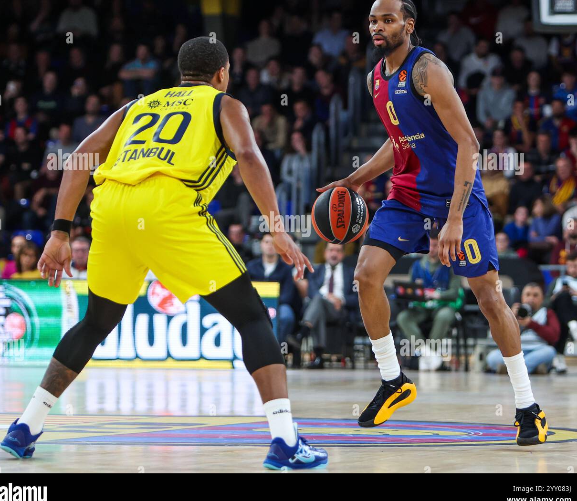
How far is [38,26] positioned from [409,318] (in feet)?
35.7

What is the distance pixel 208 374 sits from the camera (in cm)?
1059

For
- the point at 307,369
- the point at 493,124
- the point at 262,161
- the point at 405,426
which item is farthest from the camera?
the point at 493,124

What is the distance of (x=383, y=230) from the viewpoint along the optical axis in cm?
539

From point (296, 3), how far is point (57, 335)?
9.22 metres

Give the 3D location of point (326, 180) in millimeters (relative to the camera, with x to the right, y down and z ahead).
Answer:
(565, -1055, 15131)

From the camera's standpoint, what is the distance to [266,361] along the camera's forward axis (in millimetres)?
4072

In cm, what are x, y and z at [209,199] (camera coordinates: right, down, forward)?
(-34, -22, 431)

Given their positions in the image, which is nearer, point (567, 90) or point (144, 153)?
point (144, 153)

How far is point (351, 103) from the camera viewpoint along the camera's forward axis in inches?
620

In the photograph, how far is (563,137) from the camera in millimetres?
14524

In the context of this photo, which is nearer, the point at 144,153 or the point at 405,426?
the point at 144,153

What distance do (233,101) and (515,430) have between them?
2564 mm

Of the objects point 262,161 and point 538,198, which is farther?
point 538,198

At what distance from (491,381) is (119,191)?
6134 millimetres

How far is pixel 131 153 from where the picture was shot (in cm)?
427

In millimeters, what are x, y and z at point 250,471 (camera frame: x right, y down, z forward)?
(-147, 863, 3950)

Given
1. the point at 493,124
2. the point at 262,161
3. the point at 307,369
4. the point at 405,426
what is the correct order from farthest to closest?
1. the point at 493,124
2. the point at 307,369
3. the point at 405,426
4. the point at 262,161

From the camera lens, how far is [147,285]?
11410 mm

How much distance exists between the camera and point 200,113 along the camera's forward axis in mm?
4243

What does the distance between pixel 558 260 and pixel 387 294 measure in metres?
2.43

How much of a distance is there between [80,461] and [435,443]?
173 centimetres
